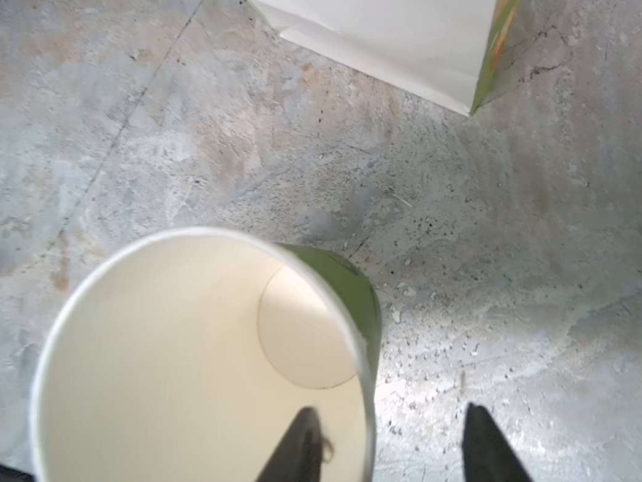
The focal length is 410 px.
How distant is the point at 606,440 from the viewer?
0.180 metres

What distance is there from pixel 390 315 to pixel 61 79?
221 mm

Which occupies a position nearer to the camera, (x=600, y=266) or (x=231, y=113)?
(x=600, y=266)

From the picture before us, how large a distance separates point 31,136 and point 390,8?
22.9cm

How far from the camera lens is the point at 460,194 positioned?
7.65 inches

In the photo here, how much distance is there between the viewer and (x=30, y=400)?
0.864ft

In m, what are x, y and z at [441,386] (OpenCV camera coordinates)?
(0.060, 0.065, 0.200)

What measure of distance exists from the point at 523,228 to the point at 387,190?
69mm

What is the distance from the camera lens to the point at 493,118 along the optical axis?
188mm

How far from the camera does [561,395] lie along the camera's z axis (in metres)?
0.185

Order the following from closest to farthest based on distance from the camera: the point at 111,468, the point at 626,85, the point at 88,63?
the point at 111,468 → the point at 626,85 → the point at 88,63

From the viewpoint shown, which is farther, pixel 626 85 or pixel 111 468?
pixel 626 85

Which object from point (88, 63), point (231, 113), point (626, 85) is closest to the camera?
point (626, 85)

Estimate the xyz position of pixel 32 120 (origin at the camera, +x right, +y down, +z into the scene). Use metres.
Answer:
(-0.159, -0.065, 0.259)

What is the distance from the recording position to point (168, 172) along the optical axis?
0.779 feet

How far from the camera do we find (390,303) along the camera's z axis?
0.206m

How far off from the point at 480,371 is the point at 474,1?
158 mm

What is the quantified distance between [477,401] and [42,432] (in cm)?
16.3

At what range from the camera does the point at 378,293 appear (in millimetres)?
208

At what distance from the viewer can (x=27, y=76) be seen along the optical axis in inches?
10.22

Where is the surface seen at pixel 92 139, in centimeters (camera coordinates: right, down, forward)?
(-12.2, -5.4, 24.9)

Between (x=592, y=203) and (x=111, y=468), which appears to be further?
(x=592, y=203)

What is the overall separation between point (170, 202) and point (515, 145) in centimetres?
18.2
